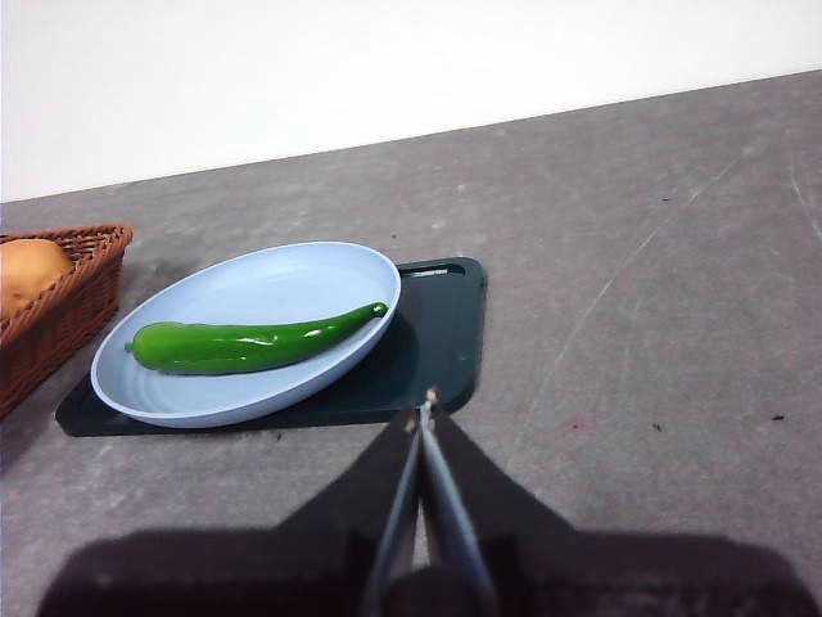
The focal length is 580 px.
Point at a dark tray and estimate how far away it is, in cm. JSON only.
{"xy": [429, 346], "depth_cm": 36.0}
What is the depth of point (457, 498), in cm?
8.8
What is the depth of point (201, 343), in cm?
35.5
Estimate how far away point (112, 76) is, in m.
0.74
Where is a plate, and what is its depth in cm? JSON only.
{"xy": [306, 282], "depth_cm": 44.7}
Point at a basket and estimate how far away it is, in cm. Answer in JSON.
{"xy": [69, 311], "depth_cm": 41.9}
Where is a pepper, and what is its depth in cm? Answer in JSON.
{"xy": [175, 347], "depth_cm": 35.7}
